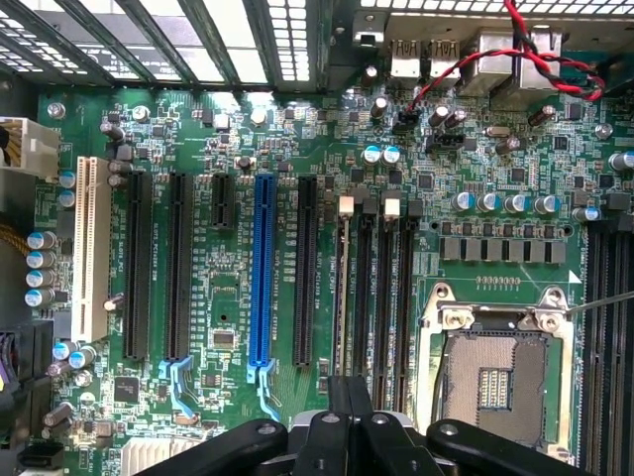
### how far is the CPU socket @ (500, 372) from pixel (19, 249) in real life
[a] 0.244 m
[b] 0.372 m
a

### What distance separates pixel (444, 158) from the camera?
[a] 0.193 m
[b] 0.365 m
a

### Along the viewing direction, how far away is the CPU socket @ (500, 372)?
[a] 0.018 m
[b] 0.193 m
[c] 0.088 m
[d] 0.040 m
b

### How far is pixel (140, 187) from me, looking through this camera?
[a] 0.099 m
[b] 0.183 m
b

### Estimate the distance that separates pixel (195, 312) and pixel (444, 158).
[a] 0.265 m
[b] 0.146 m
b

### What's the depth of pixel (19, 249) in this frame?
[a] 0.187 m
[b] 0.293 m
a

